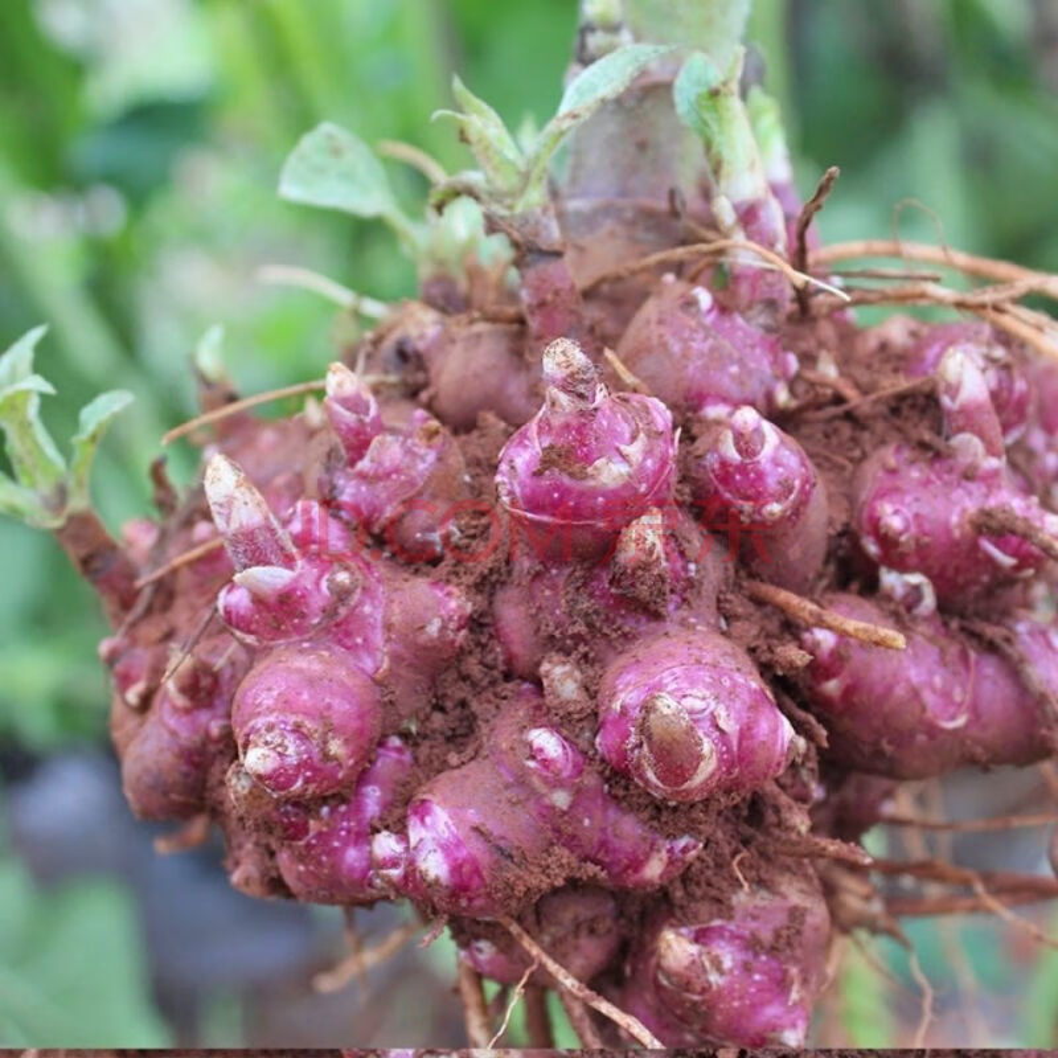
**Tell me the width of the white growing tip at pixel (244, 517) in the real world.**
0.010 m

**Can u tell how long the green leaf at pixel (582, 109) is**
0.038 m

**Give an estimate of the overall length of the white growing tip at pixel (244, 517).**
0.022 m

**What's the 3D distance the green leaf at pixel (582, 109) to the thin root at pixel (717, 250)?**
0.044 m

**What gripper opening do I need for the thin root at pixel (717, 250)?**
0.003 m

